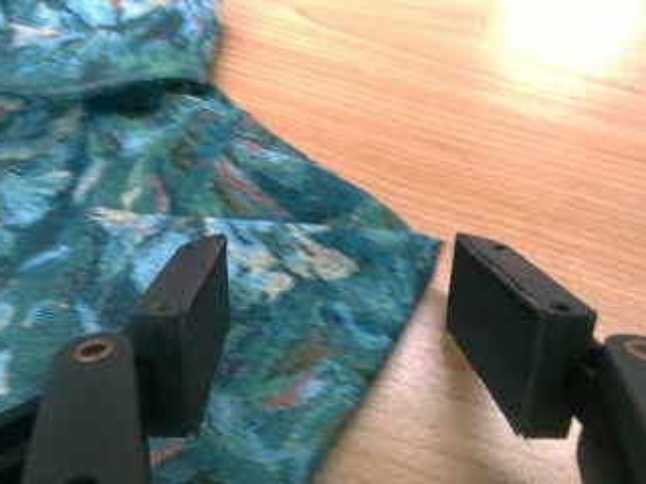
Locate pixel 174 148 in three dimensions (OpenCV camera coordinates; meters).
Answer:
(-0.047, -0.030, 0.137)

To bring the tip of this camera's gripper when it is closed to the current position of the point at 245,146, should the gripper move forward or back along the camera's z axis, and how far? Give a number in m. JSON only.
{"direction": "forward", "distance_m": 0.021}

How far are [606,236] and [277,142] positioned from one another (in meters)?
0.099

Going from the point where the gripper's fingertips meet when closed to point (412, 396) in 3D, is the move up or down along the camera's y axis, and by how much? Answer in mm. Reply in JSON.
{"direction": "down", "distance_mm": 31}

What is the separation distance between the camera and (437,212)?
13.1cm

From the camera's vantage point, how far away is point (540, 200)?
13.0 cm

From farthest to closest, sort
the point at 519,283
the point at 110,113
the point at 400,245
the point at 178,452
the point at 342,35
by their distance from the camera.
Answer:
1. the point at 342,35
2. the point at 110,113
3. the point at 400,245
4. the point at 178,452
5. the point at 519,283

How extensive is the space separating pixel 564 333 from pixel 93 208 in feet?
0.449

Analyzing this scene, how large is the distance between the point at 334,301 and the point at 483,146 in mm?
70

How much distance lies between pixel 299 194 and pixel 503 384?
0.241ft

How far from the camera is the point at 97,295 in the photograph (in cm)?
12.6

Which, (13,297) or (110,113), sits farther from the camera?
(110,113)

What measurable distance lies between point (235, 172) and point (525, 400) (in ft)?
0.312

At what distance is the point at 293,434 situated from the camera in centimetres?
10.6

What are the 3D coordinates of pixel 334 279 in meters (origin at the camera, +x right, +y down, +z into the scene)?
(0.003, 0.010, 0.122)

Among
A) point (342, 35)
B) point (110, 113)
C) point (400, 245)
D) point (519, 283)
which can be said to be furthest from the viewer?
point (342, 35)

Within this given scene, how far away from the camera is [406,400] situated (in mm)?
108

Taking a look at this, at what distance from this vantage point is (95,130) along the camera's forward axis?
148 mm

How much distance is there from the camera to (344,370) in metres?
0.112

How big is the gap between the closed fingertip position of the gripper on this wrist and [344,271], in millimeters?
11

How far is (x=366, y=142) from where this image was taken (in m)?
0.145

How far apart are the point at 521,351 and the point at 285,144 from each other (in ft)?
0.312

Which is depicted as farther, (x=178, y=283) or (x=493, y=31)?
(x=493, y=31)

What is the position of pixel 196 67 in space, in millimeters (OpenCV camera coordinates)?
(-44, -61, 152)

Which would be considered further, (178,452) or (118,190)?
(118,190)

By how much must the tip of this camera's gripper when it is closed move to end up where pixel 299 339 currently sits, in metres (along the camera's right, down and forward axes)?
(-0.010, 0.019, 0.003)

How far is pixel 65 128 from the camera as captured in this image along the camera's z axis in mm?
154
